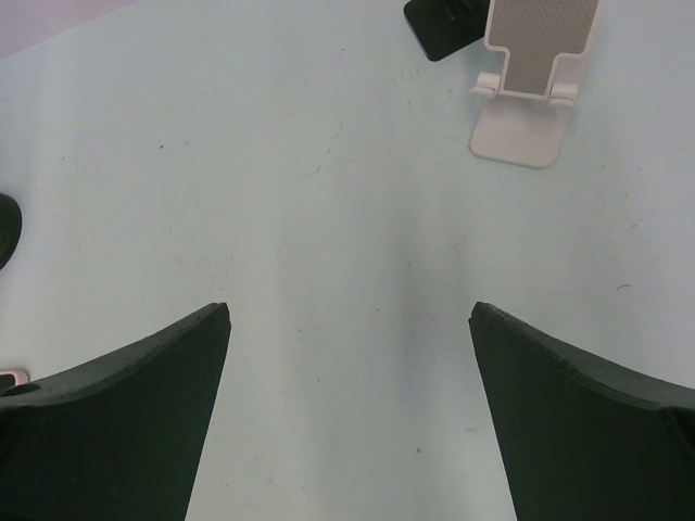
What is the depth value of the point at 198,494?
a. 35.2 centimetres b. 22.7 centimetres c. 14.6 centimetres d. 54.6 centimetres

a. 35.2 centimetres

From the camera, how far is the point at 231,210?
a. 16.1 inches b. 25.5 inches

a. 16.1 inches

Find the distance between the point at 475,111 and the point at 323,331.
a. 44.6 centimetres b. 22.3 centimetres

b. 22.3 centimetres

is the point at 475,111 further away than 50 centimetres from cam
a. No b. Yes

a. No

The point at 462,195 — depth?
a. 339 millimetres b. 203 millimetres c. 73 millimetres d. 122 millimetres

a. 339 millimetres

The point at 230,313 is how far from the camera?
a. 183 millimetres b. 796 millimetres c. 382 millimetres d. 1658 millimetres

c. 382 millimetres

